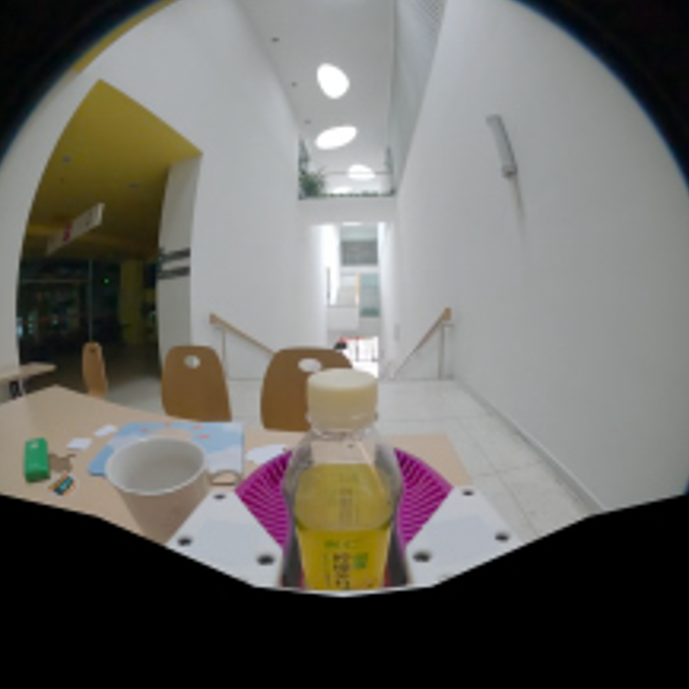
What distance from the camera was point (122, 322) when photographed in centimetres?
529.9

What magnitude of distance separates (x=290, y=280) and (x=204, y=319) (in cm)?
258.4

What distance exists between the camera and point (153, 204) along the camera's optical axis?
3517mm

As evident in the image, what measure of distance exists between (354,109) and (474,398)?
6152 millimetres

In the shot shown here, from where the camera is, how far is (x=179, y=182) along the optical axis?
2.659 meters

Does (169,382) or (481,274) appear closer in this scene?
(169,382)

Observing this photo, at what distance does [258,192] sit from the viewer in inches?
159.11

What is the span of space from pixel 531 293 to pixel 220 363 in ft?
6.767

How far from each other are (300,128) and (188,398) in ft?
21.842

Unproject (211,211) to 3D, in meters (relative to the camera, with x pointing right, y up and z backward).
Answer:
(-1.748, 1.752, -3.039)

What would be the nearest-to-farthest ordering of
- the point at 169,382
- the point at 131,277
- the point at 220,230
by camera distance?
the point at 169,382 < the point at 220,230 < the point at 131,277

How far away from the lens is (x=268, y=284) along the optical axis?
4643 mm

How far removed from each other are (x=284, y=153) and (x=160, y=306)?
4.027 metres

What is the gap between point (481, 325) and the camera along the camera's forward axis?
8.773 ft

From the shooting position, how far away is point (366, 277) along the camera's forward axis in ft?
22.536

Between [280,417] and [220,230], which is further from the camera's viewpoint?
[220,230]

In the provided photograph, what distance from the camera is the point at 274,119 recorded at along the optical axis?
13.086 feet

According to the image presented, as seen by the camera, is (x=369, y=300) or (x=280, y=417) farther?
(x=369, y=300)

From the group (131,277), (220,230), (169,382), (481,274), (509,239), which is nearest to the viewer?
(169,382)

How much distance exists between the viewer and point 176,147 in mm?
2274

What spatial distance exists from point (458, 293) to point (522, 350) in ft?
4.687

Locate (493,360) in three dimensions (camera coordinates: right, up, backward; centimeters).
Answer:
(146.8, -15.5, -245.8)

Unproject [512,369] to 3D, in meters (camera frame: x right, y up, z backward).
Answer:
(1.460, -0.219, -2.091)
